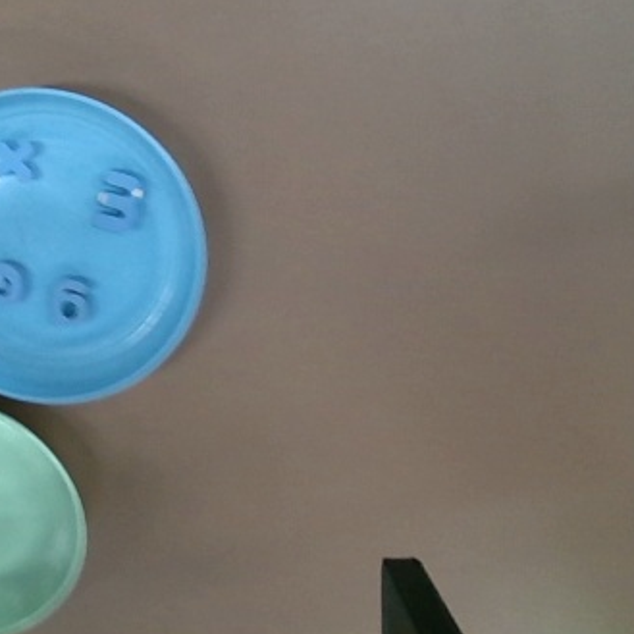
Q1. How far is it, along the gripper's heading, from the fingertips to the blue plate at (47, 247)?
A1. The blue plate is 32.3 cm ahead.

Q2. What side-to-side motion aligns the claw with the blue plate?
A2. Just about 9.2 cm left.

Q3. Robot, how far up or down in your own frame do you need to shift to line up with the blue plate?
A3. A correction of 5.9 cm up.

